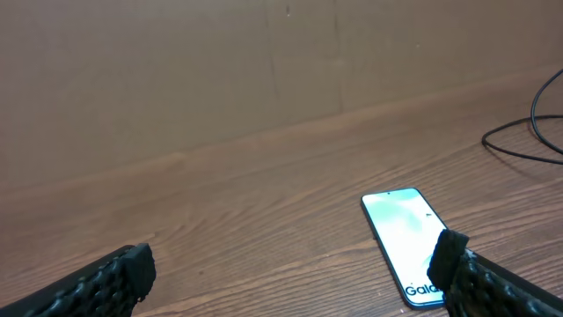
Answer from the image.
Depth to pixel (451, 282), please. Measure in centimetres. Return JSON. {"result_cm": 8.3}
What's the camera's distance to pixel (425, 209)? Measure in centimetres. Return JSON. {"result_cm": 33.5}
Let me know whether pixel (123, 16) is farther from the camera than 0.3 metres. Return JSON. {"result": true}
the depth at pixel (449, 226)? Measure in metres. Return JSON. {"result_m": 0.319}
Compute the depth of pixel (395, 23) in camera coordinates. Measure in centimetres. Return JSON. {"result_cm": 60.2}
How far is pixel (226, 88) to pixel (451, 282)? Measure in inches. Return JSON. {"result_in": 21.2}
